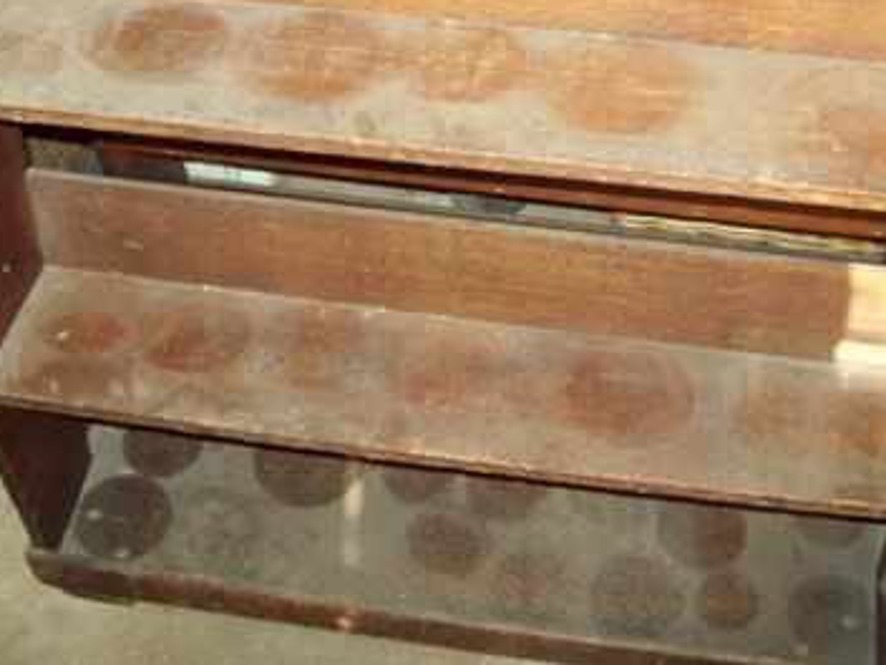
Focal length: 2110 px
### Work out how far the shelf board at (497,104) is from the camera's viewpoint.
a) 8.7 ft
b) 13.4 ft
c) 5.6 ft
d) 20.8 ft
c

